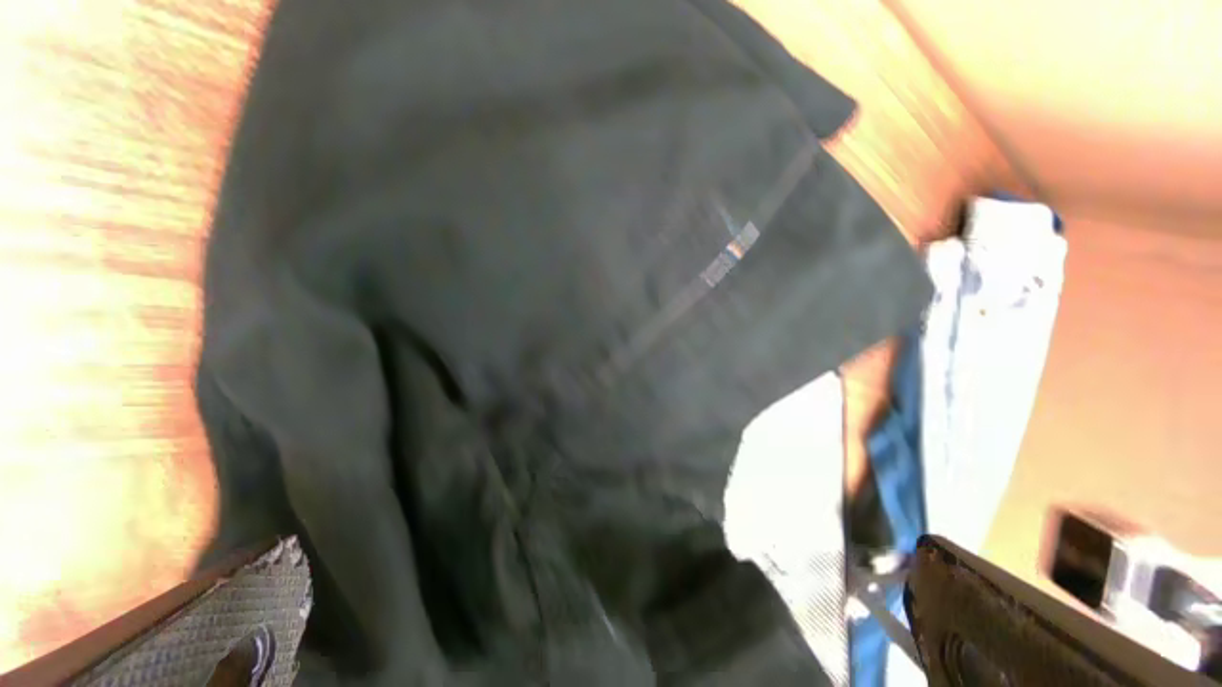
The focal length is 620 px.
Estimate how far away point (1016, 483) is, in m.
0.804
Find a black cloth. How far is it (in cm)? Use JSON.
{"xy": [554, 250], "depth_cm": 18.9}
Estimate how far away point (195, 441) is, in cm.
17.3
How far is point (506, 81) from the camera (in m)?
0.182
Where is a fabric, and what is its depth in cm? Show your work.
Position in the image: (969, 371)
Edges: (911, 550), (1019, 201)
Size in pixels = sqrt((1019 - 911)^2 + (550 - 201)^2) = 365 px
Actual size ≈ 31.4 cm
Distance = focal length * actual size / size in pixels = 620 * 31.4 / 365 = 53.3 cm
